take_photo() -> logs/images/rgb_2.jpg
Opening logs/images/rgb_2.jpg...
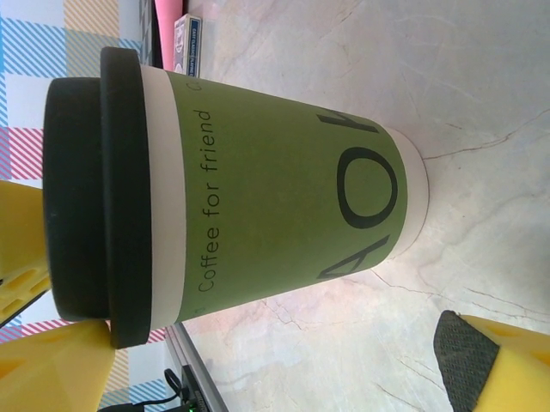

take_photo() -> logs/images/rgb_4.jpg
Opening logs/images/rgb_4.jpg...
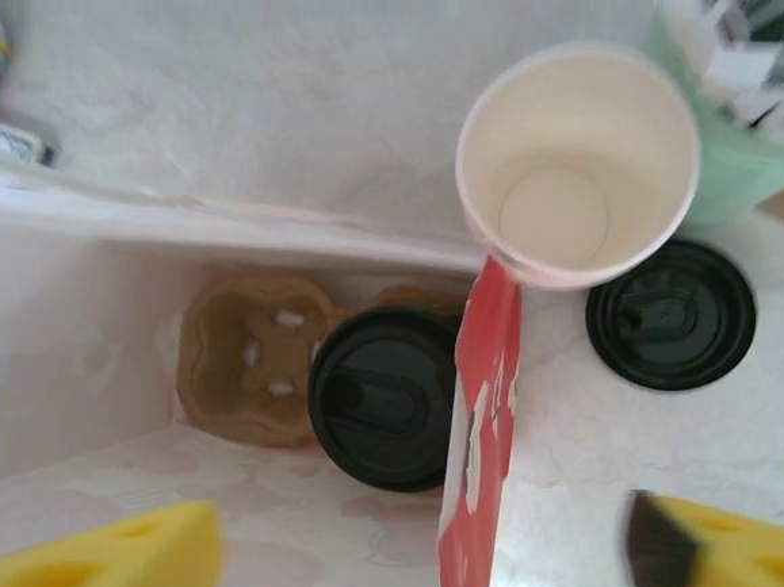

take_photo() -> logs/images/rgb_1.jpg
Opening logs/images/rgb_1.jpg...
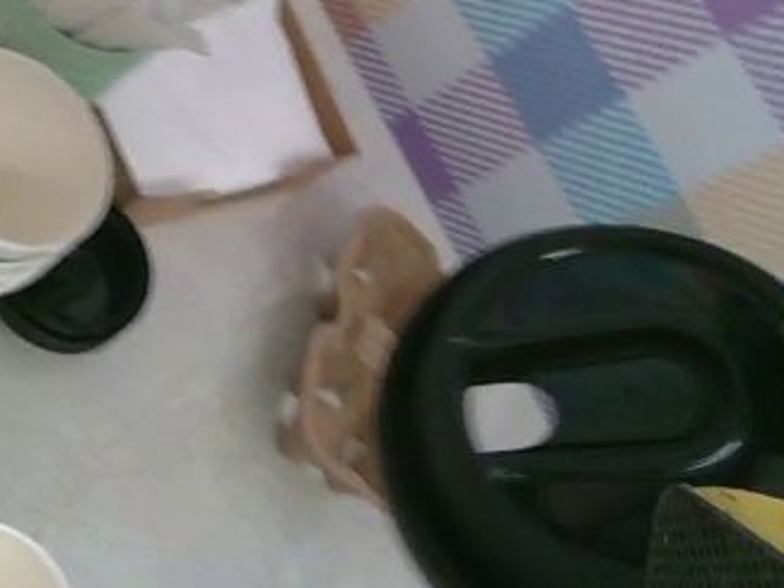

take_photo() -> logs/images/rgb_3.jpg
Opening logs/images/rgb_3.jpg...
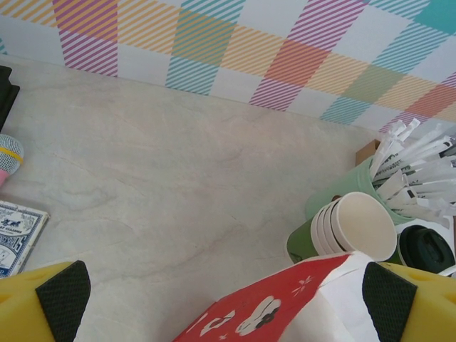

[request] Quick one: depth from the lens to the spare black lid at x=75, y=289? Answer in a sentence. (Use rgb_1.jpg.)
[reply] The spare black lid at x=75, y=289 is at a depth of 0.511 meters.
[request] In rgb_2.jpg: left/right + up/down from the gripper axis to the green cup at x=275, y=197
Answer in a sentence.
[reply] To aim the arm at the green cup at x=275, y=197, jog it 0.000 meters to the left and 0.036 meters up.
